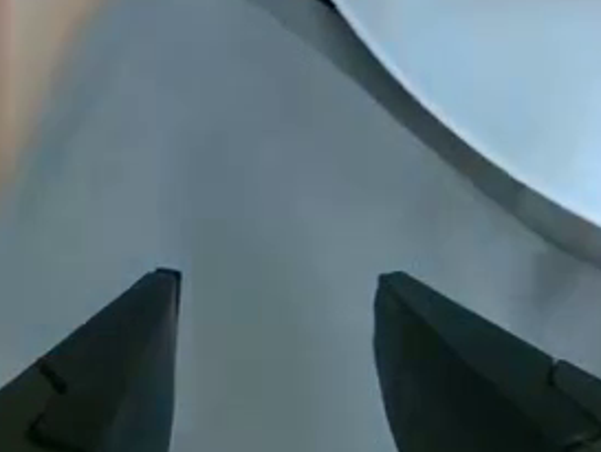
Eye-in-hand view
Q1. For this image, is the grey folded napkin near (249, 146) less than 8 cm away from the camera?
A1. no

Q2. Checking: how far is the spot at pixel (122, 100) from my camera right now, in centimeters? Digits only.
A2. 17.6

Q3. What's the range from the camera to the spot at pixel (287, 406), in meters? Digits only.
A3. 0.168

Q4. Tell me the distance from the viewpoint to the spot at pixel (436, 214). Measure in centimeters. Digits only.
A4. 17.1

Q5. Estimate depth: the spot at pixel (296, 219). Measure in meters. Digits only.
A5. 0.172

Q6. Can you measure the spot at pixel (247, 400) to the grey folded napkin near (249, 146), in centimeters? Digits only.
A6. 6.0

